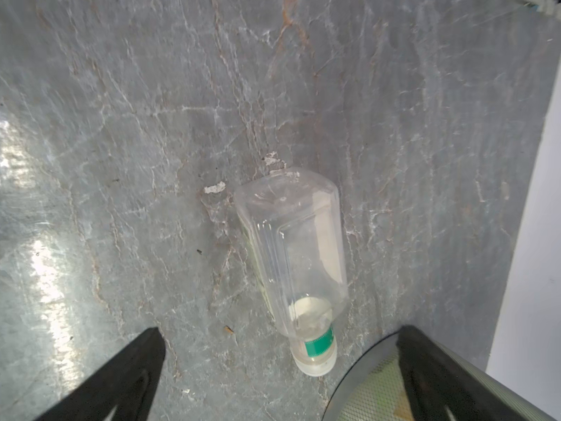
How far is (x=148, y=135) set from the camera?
0.480ft

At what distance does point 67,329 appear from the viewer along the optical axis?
151mm

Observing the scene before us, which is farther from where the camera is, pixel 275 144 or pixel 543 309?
pixel 543 309

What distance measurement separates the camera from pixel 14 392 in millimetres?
146

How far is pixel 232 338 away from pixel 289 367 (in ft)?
0.252

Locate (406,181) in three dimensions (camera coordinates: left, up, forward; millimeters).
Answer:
(-133, 29, 253)

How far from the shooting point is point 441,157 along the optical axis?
269 millimetres

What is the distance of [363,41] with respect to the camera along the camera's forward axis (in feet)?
0.643

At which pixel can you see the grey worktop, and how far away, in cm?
[116,146], 14.1 cm

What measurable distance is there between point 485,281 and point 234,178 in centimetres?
42.4

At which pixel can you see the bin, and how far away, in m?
[367,397], 0.257 m

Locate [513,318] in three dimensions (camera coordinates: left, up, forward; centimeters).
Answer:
(-41.2, -17.8, 43.0)

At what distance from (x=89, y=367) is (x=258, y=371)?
0.440 ft

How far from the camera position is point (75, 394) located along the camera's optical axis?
0.203 ft

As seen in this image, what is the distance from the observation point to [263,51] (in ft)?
0.540

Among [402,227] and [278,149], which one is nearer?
[278,149]

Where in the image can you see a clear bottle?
(294, 262)

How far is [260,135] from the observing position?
17.7 cm

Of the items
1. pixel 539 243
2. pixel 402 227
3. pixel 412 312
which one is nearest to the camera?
pixel 402 227
